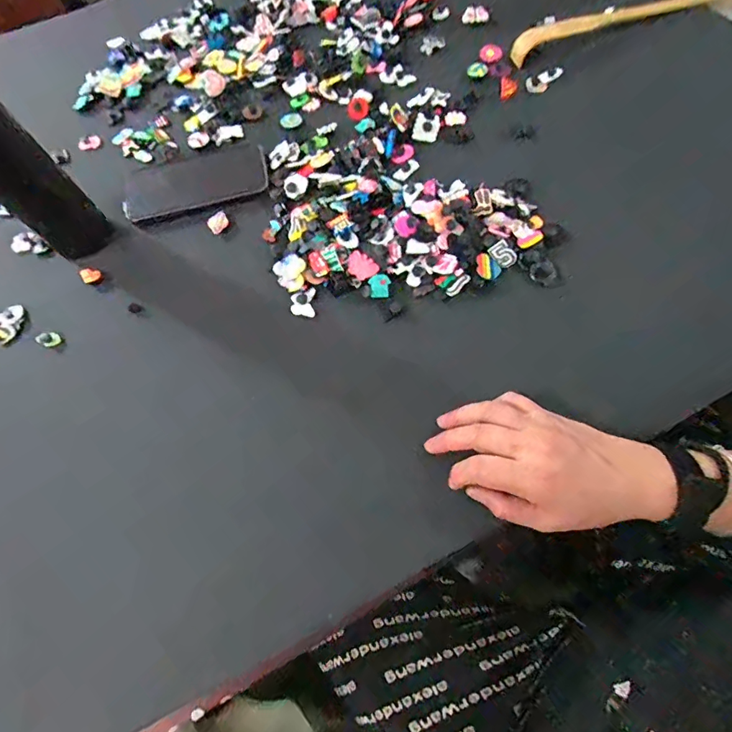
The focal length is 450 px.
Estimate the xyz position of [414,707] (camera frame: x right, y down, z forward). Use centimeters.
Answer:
(4.9, 33.2, 44.9)

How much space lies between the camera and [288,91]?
586mm

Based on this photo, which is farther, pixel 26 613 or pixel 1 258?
pixel 1 258

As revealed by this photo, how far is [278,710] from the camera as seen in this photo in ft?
1.809

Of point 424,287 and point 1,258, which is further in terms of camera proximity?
point 1,258

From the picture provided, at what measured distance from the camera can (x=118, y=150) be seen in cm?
57.6

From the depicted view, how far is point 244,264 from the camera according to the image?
1.578 ft

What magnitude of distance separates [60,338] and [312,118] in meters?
0.380

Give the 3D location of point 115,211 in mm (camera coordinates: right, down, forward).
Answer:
(-282, -176, 526)

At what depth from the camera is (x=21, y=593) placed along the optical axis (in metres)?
0.429

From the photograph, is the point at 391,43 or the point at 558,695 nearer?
the point at 558,695

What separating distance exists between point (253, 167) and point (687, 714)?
2.182 ft

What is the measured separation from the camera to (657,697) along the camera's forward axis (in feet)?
1.221

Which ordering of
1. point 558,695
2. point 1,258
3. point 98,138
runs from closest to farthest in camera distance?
point 558,695
point 1,258
point 98,138

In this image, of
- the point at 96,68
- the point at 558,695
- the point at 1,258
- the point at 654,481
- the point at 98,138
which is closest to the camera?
the point at 654,481

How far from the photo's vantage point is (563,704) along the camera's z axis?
41.4 centimetres

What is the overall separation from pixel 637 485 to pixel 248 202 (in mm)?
467

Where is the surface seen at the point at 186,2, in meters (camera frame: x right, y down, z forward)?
(-0.273, -0.558, 0.699)

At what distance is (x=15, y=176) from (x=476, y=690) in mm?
645

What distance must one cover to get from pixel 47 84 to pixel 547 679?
3.103 feet

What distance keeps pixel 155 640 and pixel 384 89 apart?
668 millimetres

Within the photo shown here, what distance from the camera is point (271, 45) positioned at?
62.5cm

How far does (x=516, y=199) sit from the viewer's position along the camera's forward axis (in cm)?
46.1
